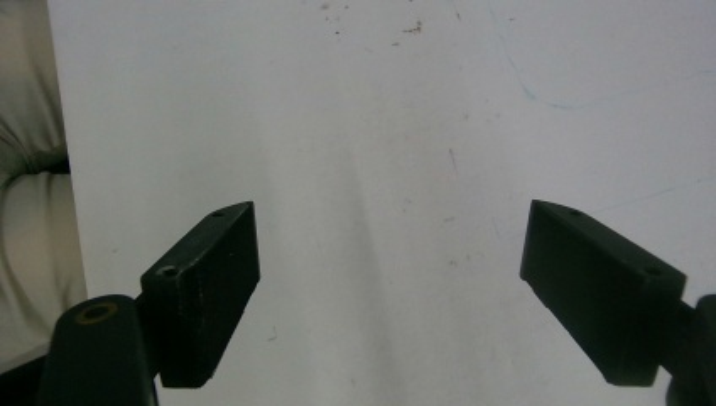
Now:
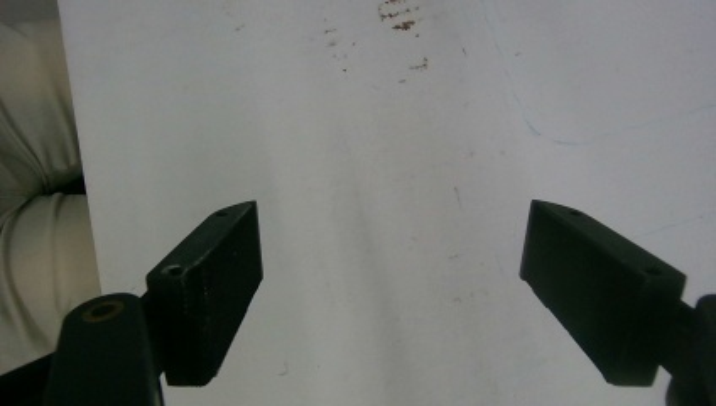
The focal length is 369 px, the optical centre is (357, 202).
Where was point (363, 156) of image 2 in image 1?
[356, 118]
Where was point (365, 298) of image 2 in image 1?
[358, 261]
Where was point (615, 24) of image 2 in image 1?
out of view
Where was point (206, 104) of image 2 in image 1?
[195, 64]
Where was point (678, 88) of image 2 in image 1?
[672, 54]
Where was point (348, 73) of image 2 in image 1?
[341, 36]
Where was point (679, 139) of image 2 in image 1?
[675, 104]
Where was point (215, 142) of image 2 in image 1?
[203, 103]
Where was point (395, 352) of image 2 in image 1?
[389, 317]
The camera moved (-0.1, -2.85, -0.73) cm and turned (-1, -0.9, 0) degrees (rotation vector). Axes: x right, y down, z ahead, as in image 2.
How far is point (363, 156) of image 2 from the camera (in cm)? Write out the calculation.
Match in image 1: (356, 118)
Lens distortion: small
Corrected for the turn = (356, 118) rotated by (1, 0.9, 0) degrees = (362, 111)
Parallax in y = 111 - 156 = -45 px
Pixels from centre = 111 - 202 = -91 px
Depth = (focal length * move down - pixels from centre * move ahead) / parallax = (369 * (-2.85) - (-91) * (-0.73)) / (-45) = (-1051.65 - 66.43) / (-45) = -1118.08 / (-45) = 24.8 cm
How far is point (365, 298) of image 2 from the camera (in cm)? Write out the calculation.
Match in image 1: (358, 261)
Lens distortion: small
Corrected for the turn = (358, 261) rotated by (1, 0.9, 0) degrees = (364, 254)
Parallax in y = 254 - 298 = -44 px
Pixels from centre = 254 - 202 = 52 px
Depth = (focal length * move down - pixels from centre * move ahead) / parallax = (369 * (-2.85) - 52 * (-0.73)) / (-44) = (-1051.65 - (-37.96)) / (-44) = -1013.69 / (-44) = 23.0 cm
